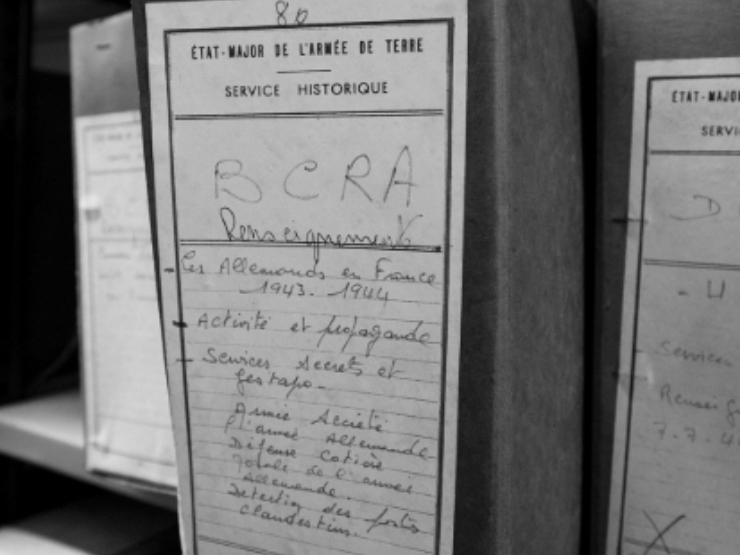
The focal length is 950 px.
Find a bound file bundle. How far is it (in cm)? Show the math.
Location: (117, 264)
Endpoints: (103, 20), (135, 478)
Size in the image = sqrt((135 - 103)^2 + (478 - 20)^2) = 459 px
Real size ≈ 33.5 cm
Depth = focal length * real size / size in the image = 950 * 33.5 / 459 = 69.3 cm
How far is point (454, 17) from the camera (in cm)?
43.3
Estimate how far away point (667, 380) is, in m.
0.52
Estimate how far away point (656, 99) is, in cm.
52.0
